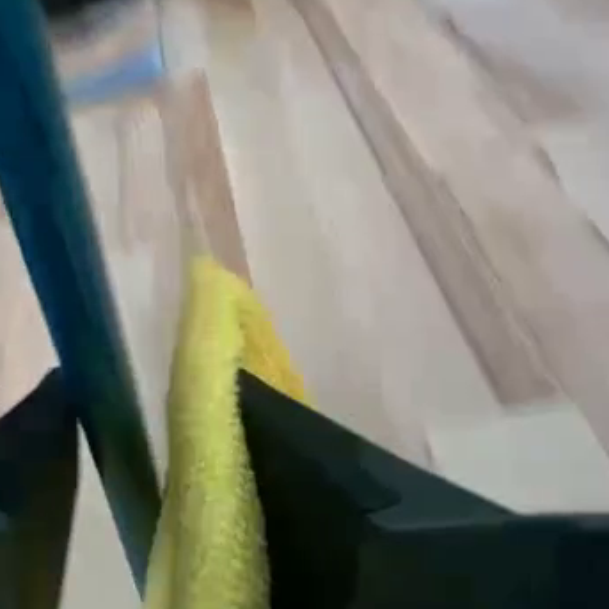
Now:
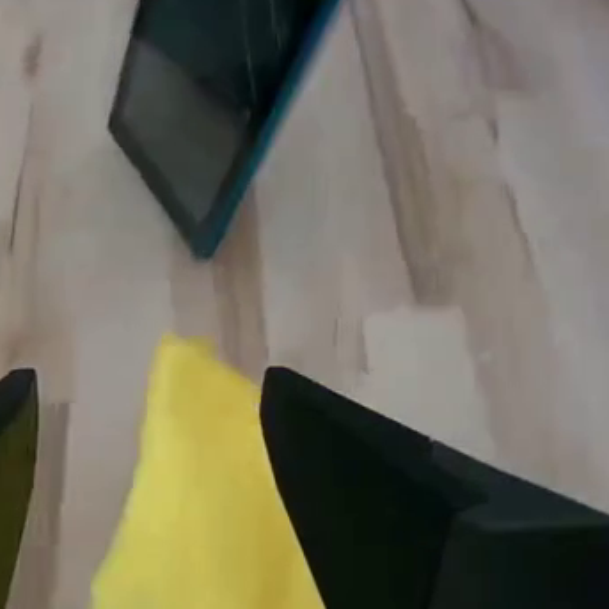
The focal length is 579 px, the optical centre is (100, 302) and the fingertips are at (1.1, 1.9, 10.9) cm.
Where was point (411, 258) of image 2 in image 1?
[480, 342]
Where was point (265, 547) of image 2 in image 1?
out of view
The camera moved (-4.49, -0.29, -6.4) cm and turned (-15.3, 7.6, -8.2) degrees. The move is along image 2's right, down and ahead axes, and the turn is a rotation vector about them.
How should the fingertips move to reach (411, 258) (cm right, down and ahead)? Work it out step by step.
In image 1: (480, 342)
Lens distortion: small
Corrected for the turn = (480, 342) rotated by (15.3, -7.6, 8.2) degrees = (382, 234)
Parallax in x = 382 - 411 = -29 px
Pixels from centre = 382 - 100 = 282 px
Depth = (focal length · move right - pixels from centre · move ahead) / parallax = (579 · (-4.49) - 282 · (-6.4)) / (-29) = (-2599.71 - (-1804.8)) / (-29) = -794.91 / (-29) = 27.4 cm
Right of the camera ≈ 14.9 cm
Down from the camera ≈ -2.1 cm
From the fingertips = (right, down, depth) - fingertips = (14.9, -2.1, 27.4) - (1.1, 1.9, 10.9) = (13.8, -4.0, 16.5) cm
Between the fingers? no
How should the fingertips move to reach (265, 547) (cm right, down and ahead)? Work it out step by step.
In image 1: out of view, so can't triangulate
Depth by eye ≈ 21.2 cm
Right of the camera = (x - centre x) · depth / focal length = (265 - 100) · 21.2 / 579 = 6.0 cm
Down from the camera = (y - centre y) · depth / focal length = (547 - 302) · 21.2 / 579 = 9.0 cm
From the fingertips = (right, down, depth) - fingertips = (6.0, 9.0, 21.2) - (1.1, 1.9, 10.9) = (4.9, 7.1, 10.3) cm
Between the fingers? no
